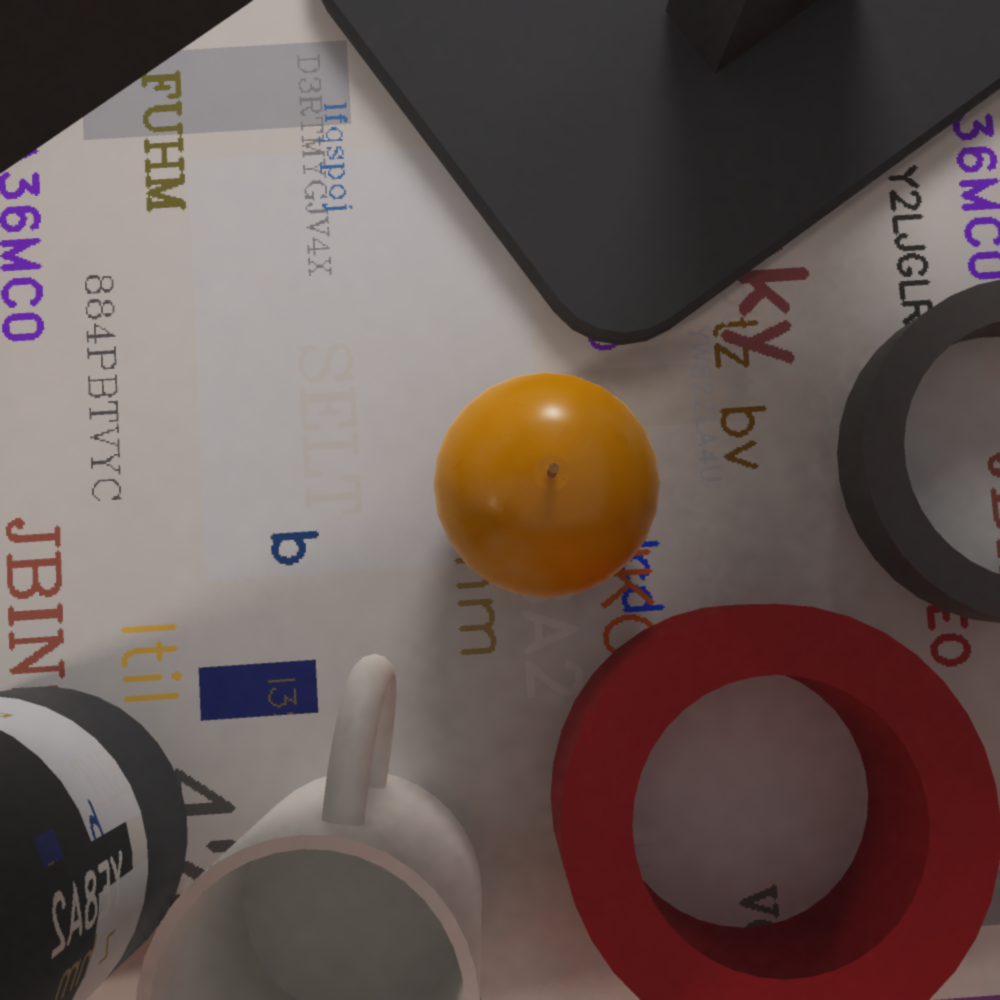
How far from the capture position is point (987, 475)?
0.352m

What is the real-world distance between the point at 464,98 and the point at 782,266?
110mm

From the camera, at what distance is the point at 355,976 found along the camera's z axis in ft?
1.089

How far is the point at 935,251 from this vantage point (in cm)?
35.8

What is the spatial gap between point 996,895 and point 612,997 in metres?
0.117

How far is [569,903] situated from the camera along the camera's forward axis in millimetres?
338

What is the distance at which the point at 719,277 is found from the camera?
347mm

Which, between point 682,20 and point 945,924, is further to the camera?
point 682,20

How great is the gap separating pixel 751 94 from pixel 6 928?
29.8cm

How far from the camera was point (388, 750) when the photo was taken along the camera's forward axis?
31.7 cm

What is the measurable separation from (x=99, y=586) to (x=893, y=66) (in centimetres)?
28.9

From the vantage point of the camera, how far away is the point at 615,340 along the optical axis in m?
0.348

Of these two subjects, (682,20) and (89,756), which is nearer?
(89,756)

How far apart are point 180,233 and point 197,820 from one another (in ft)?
0.584

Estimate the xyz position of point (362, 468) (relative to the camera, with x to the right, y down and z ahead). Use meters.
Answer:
(-0.042, -0.010, 0.350)

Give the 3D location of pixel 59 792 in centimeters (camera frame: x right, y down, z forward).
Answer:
(-9.9, 6.6, 26.0)

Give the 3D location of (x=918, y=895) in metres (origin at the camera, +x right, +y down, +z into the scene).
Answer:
(0.106, 0.100, 0.293)

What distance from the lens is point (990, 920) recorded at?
339 mm

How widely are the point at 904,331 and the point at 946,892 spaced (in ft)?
0.502

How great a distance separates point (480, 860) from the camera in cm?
33.9
